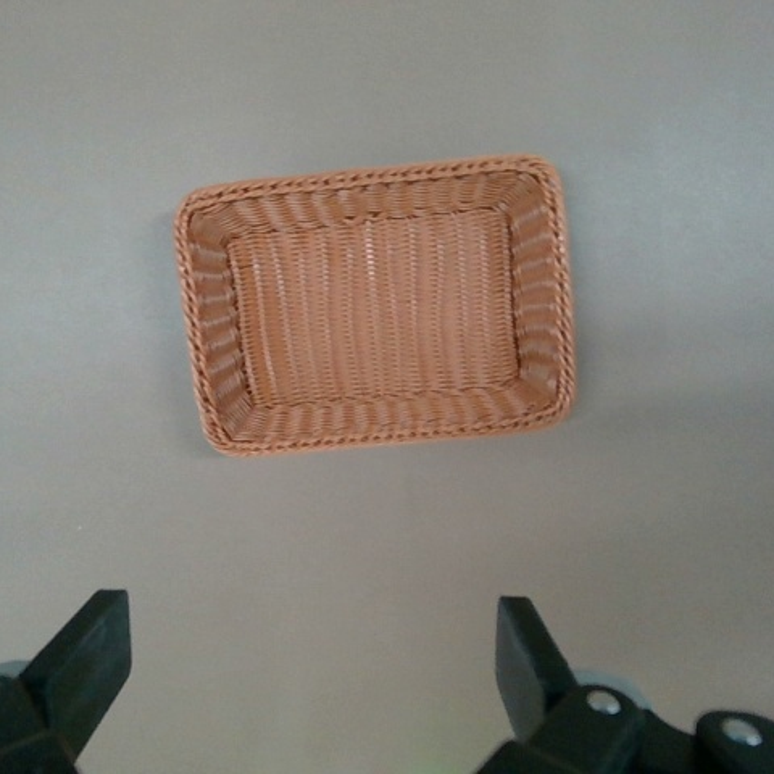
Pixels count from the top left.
<question>What's the overall length of the brown basket?</question>
<answer>0.342 m.</answer>
<question>How wide should I open the fingers to get around the brown basket?</question>
<answer>0.243 m.</answer>
<question>What distance separates the brown basket from the camera?</question>
<answer>0.617 m.</answer>
